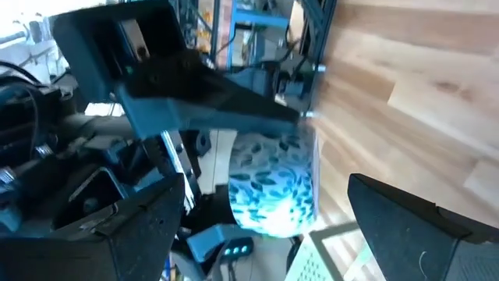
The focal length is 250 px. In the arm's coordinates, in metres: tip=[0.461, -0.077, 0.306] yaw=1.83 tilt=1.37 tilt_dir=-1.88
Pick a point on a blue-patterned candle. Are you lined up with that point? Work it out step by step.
Blue-patterned candle: at (272, 183)
Spot straight below the gripper: (274, 186)
Gap right in the picture ≈ 0.001 m
Gap up in the picture ≈ 0.002 m
Picture right, in the arm's axes = (cos(yaw), sin(yaw)) = (cos(1.83), sin(1.83)) = (-0.256, 0.967)
Picture up, in the arm's axes = (-sin(yaw), cos(yaw)) = (-0.967, -0.256)
Move = gap right × picture right + gap up × picture up = 0.001 × (-0.256, 0.967) + 0.002 × (-0.967, -0.256) = (-0.002, 0.000) m
Target = tip + move = (0.461, -0.077) + (-0.002, 0.000) = (0.459, -0.077) m
Distance to move = √((-0.002)² + 0.000²) = 0.002 m
Lined up (within 0.02 m)? 0.002 < 0.02, so yes
